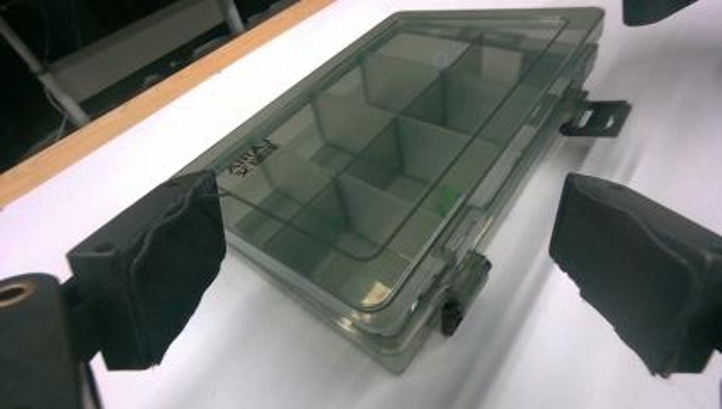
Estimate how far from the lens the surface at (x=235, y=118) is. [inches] 11.6 inches
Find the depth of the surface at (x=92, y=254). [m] 0.061 metres
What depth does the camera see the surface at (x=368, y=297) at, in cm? 16.9 centimetres
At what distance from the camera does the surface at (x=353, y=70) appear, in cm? 24.7 centimetres
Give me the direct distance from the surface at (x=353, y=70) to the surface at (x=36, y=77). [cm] 153.3 centimetres
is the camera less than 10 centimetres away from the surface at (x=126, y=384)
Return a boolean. False
